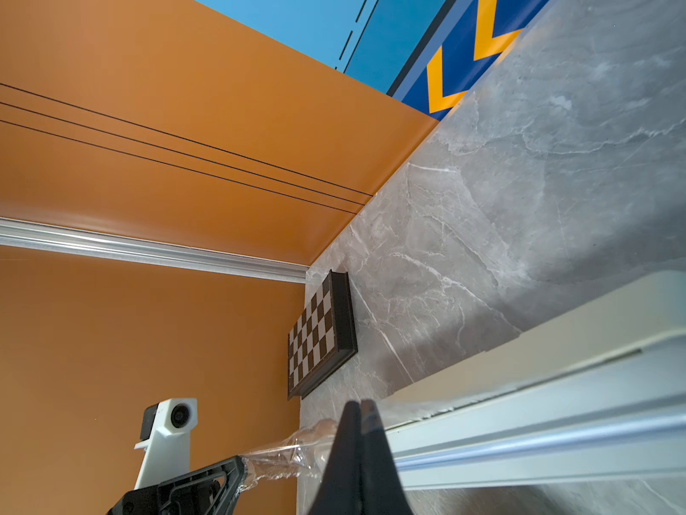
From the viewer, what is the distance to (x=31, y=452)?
585 mm

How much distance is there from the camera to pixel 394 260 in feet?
1.498

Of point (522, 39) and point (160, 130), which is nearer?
point (522, 39)

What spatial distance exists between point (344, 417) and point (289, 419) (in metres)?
0.778

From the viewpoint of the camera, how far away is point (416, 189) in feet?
1.411

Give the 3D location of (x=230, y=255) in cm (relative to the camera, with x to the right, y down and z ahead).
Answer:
(-31.6, -0.6, 83.3)

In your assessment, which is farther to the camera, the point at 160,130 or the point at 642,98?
the point at 160,130

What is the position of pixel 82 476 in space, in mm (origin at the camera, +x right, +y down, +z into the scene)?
(-501, 395, 597)

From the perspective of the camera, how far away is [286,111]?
424mm

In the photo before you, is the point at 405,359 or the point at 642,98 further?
the point at 405,359

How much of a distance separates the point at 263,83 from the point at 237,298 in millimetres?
579

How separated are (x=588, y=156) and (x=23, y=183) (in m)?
0.856

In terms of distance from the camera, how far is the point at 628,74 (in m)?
0.201

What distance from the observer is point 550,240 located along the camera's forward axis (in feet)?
0.777

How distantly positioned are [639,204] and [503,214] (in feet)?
0.347

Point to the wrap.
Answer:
(278, 454)

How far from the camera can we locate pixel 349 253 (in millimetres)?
617

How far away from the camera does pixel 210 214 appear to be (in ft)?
2.153

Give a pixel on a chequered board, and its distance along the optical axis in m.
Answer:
[317, 340], 0.603 m
